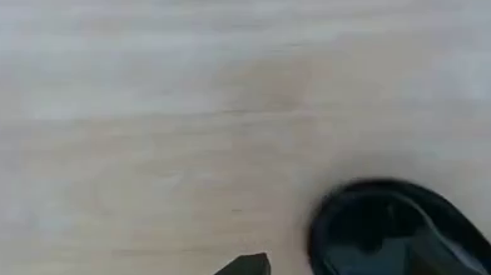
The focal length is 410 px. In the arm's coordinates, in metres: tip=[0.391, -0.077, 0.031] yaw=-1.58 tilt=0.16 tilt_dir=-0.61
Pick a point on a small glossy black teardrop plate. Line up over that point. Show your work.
Small glossy black teardrop plate: pixel (373, 253)
Spot straight below the gripper: (315, 220)
Offset right in the image: about 0.020 m
Offset up in the image: about -0.012 m
Image right, in the arm's axes = (cos(yaw), sin(yaw)) = (cos(-1.58), sin(-1.58)) = (-0.009, -1.000)
Image up, in the arm's axes = (-sin(yaw), cos(yaw)) = (1.000, -0.009)
Move = offset right * image right + offset up * image up = 0.020 * (-0.009, -1.000) + (-0.012) * (1.000, -0.009) = (-0.012, -0.020) m
Goal = tip + move = (0.391, -0.077) + (-0.012, -0.020) = (0.379, -0.097) m
Distance to move = sqrt((-0.012)^2 + (-0.020)^2) = 0.023 m
Lined up before moving (within 0.02 m)? 0.023 >= 0.02, so no
